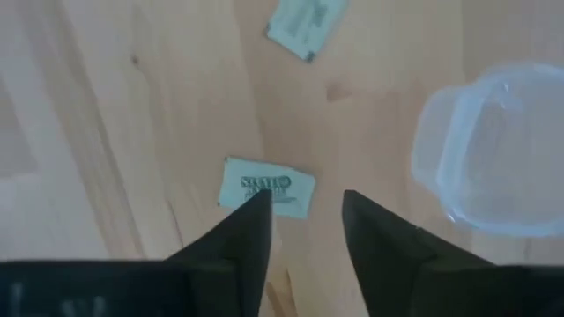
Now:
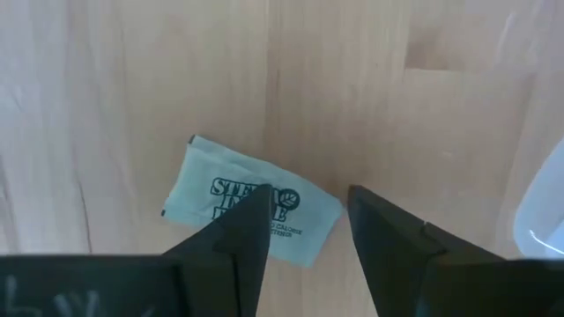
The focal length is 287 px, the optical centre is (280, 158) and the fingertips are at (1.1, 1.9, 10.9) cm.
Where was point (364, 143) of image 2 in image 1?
[317, 143]
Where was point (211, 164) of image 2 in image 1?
[239, 171]
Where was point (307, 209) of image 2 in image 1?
[296, 185]
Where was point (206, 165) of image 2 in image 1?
[236, 172]
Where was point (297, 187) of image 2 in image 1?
[288, 174]
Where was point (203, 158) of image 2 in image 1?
[234, 168]
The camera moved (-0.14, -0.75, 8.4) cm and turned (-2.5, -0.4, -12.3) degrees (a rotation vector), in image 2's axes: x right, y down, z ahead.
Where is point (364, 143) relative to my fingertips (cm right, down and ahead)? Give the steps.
Match in image 1: (317, 143)
Lens distortion: small
Without the rotation = (317, 143) rotated by (2.5, 0.4, 12.3) degrees = (323, 139)
Parallax in x = 323 − 364 = -41 px
Pixels from centre = 323 − 280 = 43 px
Depth = (focal length × move right − pixels from centre × move ahead) ÷ parallax = (287 × (-0.14) − 43 × 8.4) ÷ (-41) = (-40.18 − 361.2) ÷ (-41) = -401.38 ÷ (-41) = 9.8 cm
Right of the camera = (x − centre x) × depth ÷ focal length = (364 − 280) × 9.8 ÷ 287 = 2.9 cm
Down from the camera = (y − centre y) × depth ÷ focal length = (143 − 158) × 9.8 ÷ 287 = -0.5 cm
Offset = (right, down, depth) − fingertips = (2.9, -0.5, 9.8) − (1.1, 1.9, 10.9) = (1.8, -2.4, -1.1) cm
If I closed now, would that point be between the fingertips? no
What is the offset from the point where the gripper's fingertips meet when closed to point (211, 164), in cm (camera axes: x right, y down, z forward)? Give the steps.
Match in image 1: (239, 171)
Lens distortion: small
Without the rotation = (239, 171) rotated by (2.5, 0.4, 12.3) degrees = (241, 150)
Parallax in x = 241 − 211 = 30 px
Pixels from centre = 241 − 280 = -39 px
Depth = (focal length × move right − pixels from centre × move ahead) ÷ parallax = (287 × (-0.14) − (-39) × 8.4) ÷ 30 = (-40.18 − (-327.6)) ÷ 30 = 287.42 ÷ 30 = 9.6 cm
Right of the camera = (x − centre x) × depth ÷ focal length = (211 − 280) × 9.6 ÷ 287 = -2.3 cm
Down from the camera = (y − centre y) × depth ÷ focal length = (164 − 158) × 9.6 ÷ 287 = 0.2 cm
Offset = (right, down, depth) − fingertips = (-2.3, 0.2, 9.6) − (1.1, 1.9, 10.9) = (-3.4, -1.7, -1.3) cm
If I closed now, would that point be between the fingertips? no
